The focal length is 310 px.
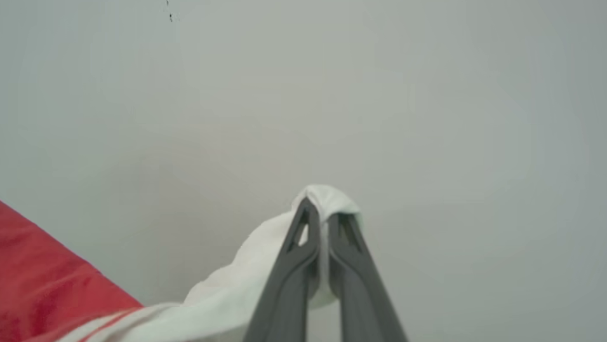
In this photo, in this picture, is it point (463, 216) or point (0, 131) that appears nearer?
point (463, 216)

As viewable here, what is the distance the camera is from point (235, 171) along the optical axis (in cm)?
44.6

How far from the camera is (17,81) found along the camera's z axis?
20.20 inches

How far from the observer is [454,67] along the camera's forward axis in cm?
33.7

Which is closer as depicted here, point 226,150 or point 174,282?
point 226,150

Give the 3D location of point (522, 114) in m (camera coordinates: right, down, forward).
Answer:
(0.242, -0.063, 0.329)

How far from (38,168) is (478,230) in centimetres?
71.5

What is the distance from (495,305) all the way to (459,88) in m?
0.293

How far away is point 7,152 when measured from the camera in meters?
0.567

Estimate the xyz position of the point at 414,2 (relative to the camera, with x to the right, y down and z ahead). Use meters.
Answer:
(0.120, -0.183, 0.336)

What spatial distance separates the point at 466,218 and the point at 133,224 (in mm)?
517

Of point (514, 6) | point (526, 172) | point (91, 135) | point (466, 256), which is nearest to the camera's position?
point (514, 6)

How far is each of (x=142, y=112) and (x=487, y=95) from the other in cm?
45.5

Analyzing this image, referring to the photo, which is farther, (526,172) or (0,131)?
(0,131)

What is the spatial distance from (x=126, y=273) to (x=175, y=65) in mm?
392

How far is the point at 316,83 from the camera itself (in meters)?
0.383

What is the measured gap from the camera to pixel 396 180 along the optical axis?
0.387 meters

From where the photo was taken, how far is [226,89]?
16.42 inches

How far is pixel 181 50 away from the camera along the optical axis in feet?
1.374

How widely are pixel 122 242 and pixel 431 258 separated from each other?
0.510 meters

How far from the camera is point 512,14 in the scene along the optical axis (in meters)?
0.310

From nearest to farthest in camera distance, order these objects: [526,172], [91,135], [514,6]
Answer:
[514,6]
[526,172]
[91,135]

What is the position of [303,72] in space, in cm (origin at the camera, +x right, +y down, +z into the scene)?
(0.1, -11.9, 38.4)
